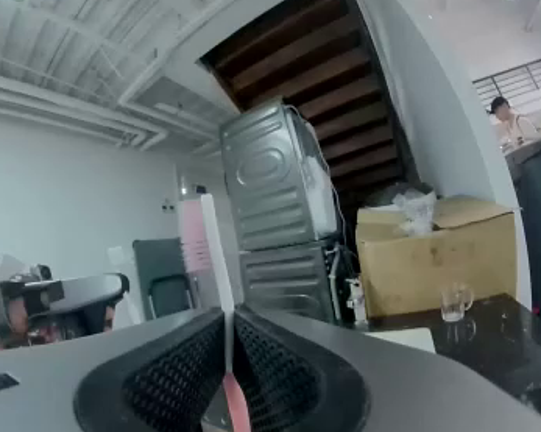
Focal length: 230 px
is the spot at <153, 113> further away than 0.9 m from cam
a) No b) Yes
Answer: b)
